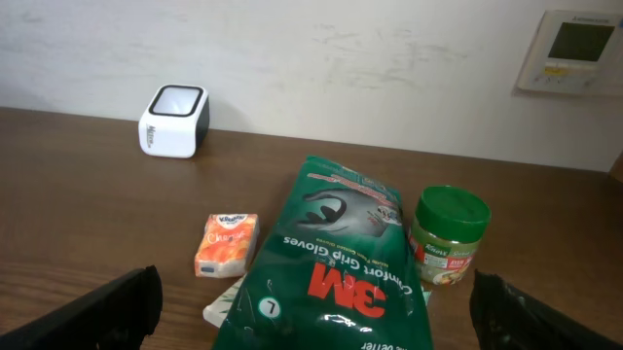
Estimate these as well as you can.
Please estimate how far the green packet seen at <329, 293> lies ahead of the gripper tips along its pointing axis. 95 mm
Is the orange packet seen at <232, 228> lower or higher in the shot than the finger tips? higher
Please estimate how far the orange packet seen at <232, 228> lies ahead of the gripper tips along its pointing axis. 208 mm
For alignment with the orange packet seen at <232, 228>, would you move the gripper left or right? left
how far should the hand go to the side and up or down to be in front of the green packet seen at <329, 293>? right 14 mm and down 97 mm
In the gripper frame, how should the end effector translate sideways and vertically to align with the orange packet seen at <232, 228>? left 83 mm and down 121 mm
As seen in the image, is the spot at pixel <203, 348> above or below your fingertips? below
